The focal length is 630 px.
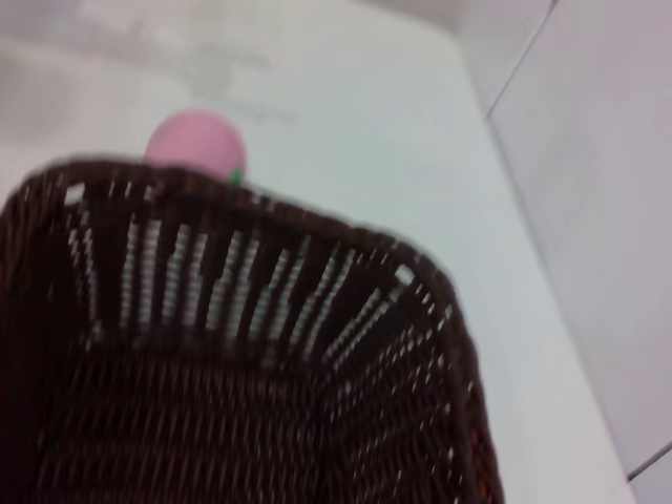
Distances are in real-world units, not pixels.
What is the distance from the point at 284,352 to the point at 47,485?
0.15 metres

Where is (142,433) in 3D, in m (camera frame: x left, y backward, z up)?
(0.104, -0.331, -0.093)

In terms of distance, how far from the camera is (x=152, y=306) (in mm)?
365

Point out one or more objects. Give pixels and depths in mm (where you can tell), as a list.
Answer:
- peach (194, 147)
- basket (243, 348): 388 mm

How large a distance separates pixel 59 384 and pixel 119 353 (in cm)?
3.5

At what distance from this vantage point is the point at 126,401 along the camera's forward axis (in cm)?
34.1

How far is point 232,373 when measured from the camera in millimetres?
375

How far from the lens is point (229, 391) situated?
0.37m

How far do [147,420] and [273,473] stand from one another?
0.237 feet

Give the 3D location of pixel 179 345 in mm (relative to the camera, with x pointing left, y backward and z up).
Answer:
(96, -374, -54)

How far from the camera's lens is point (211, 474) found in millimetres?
329

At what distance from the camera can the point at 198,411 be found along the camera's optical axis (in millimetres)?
351

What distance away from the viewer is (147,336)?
0.37m

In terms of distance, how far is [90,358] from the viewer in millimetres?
351

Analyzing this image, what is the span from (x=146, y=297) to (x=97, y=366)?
45 mm
